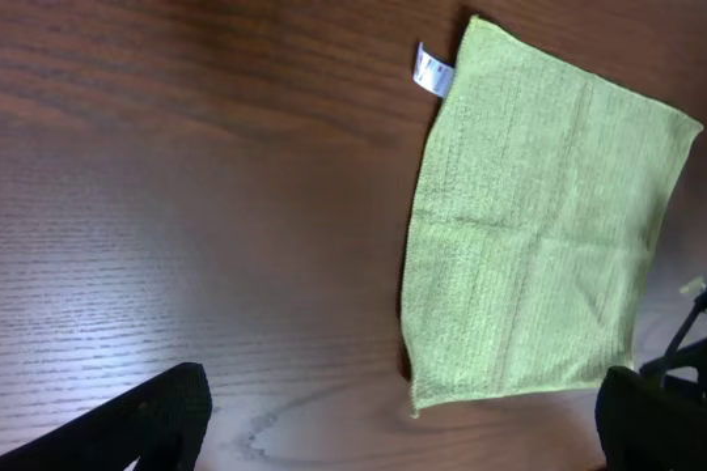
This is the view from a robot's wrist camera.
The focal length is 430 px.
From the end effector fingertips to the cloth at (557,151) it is 13.2 inches.
